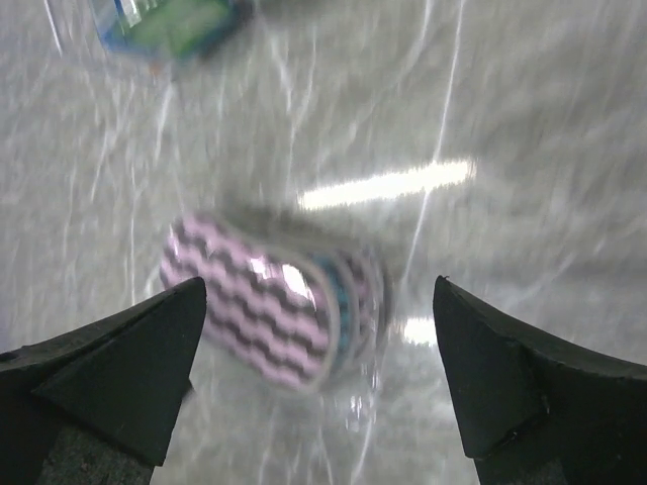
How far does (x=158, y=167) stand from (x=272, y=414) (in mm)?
245

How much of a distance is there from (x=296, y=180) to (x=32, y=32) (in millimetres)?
428

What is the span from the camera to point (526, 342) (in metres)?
0.086

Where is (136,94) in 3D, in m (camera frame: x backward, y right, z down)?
(-0.377, -0.186, -0.140)

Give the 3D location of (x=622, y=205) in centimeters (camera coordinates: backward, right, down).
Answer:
(-18.9, 14.0, -1.7)

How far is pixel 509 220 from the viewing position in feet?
0.711

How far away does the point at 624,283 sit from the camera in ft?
0.630

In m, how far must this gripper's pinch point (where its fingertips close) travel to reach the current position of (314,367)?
0.100

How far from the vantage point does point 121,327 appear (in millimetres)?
95

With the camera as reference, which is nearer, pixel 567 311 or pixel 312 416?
pixel 567 311

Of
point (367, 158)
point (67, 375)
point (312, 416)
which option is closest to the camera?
point (67, 375)

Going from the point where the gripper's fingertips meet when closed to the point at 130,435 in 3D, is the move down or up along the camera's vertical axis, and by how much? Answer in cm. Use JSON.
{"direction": "down", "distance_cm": 2.9}

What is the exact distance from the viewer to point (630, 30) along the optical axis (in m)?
0.181

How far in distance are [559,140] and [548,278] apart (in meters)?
0.071

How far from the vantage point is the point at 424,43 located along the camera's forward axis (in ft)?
0.758

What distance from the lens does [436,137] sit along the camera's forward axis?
233 mm

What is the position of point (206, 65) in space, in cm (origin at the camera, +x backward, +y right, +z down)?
(-32.4, -10.3, -14.4)

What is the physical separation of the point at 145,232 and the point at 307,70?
23.4 centimetres

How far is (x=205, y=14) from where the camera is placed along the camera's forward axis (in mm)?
267

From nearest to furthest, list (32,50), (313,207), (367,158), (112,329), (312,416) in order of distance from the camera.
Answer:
(112,329) < (367,158) < (313,207) < (312,416) < (32,50)

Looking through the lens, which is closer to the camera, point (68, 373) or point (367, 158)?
point (68, 373)

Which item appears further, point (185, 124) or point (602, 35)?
point (185, 124)

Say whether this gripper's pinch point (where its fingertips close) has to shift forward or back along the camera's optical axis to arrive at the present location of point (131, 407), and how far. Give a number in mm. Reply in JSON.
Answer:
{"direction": "back", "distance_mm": 53}

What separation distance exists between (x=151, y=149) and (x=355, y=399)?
0.289m

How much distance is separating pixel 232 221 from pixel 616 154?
0.853ft

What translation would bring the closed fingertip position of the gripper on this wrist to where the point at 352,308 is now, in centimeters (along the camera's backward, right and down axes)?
(-9.8, 1.8, 2.4)

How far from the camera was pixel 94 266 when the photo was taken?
1.477 ft
